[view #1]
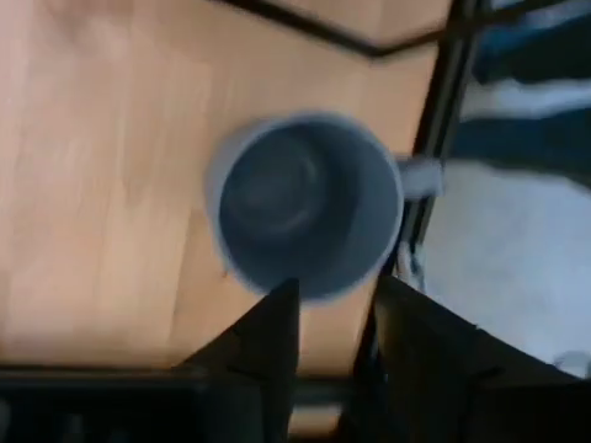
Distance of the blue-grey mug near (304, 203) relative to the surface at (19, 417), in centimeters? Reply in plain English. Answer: Straight-line distance, the surface at (19, 417) to the blue-grey mug near (304, 203): 23.6 cm.
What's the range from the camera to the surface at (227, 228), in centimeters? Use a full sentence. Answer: The estimated depth of the surface at (227, 228) from the camera is 24.9 cm.
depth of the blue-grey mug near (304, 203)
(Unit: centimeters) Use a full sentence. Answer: Seen from the camera, the blue-grey mug near (304, 203) lies at a depth of 26.7 cm.
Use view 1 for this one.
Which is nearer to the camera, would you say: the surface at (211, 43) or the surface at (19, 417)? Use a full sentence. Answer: Looking at the surface at (211, 43) and the surface at (19, 417), what sits nearer the lens is the surface at (19, 417).
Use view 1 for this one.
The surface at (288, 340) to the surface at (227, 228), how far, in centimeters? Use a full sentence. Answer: The direct distance between the surface at (288, 340) and the surface at (227, 228) works out to 17.2 cm.
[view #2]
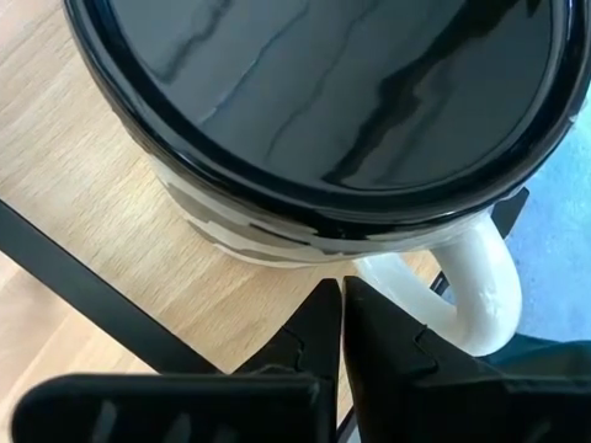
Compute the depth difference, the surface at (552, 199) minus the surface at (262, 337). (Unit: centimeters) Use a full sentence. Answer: Along the depth axis, the surface at (552, 199) lies beyond the surface at (262, 337) by 105.7 cm.
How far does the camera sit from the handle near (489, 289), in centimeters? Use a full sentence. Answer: The distance between the lens and the handle near (489, 289) is 9.7 cm.
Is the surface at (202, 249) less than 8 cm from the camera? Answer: No.
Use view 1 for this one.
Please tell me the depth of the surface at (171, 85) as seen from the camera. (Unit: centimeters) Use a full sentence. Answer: Along the camera's viewing axis, the surface at (171, 85) is 23.1 cm out.
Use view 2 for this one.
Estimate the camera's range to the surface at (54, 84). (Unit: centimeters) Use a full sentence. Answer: As far as I can tell, the surface at (54, 84) is 16.0 cm from the camera.
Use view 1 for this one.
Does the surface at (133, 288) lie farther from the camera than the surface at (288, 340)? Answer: Yes.
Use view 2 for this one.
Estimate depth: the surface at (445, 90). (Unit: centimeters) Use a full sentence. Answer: In camera coordinates, the surface at (445, 90) has a depth of 8.3 cm.
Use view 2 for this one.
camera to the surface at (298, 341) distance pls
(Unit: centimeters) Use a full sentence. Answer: In camera coordinates, the surface at (298, 341) has a depth of 6.7 cm.
